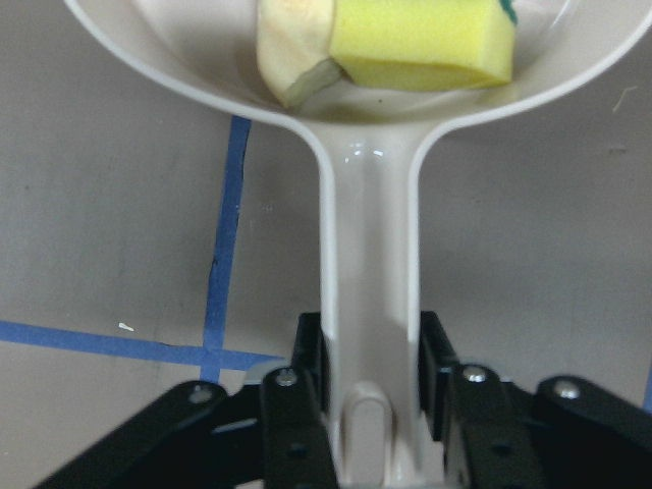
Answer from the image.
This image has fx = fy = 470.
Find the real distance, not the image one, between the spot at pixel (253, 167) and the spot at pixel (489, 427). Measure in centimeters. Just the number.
18.2
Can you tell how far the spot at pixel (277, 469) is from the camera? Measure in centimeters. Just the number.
7.9
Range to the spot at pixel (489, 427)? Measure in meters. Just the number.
0.089
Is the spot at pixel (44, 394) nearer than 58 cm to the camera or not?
yes
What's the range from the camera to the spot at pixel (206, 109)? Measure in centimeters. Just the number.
24.2
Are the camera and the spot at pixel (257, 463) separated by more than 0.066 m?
yes
